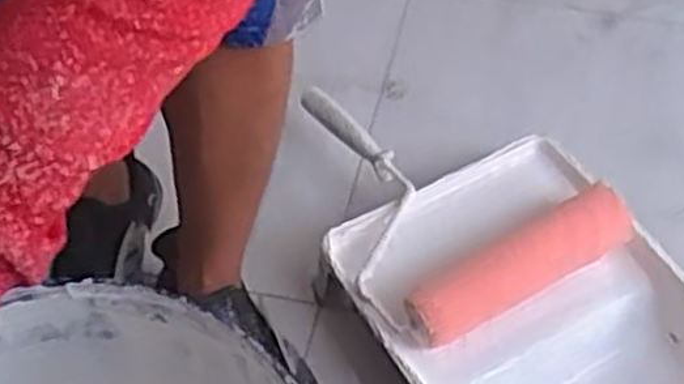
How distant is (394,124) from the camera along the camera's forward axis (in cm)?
112.6

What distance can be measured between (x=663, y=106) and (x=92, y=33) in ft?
2.970

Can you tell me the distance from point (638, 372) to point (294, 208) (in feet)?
1.332

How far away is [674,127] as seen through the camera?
109.0cm

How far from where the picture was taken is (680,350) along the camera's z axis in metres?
0.914

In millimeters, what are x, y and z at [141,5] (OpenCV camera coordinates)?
(-67, -63, 339)

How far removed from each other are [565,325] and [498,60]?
41.9 cm

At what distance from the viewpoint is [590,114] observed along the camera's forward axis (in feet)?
3.681

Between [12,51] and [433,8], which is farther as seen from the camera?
[433,8]

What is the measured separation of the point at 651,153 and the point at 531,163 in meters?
0.170

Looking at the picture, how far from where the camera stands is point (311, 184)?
3.548ft

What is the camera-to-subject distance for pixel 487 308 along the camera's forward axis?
82.5 cm

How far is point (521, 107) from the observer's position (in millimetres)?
1137

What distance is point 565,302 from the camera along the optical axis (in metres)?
0.903

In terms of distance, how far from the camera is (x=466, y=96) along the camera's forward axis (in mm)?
1157

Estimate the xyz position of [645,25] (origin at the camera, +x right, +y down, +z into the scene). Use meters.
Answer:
(0.383, -0.211, 1.203)

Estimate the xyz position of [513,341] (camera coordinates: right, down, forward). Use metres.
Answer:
(0.159, 0.138, 0.881)

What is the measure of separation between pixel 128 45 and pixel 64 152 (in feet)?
0.138

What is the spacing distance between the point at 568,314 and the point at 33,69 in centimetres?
67.2

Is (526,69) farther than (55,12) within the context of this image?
Yes
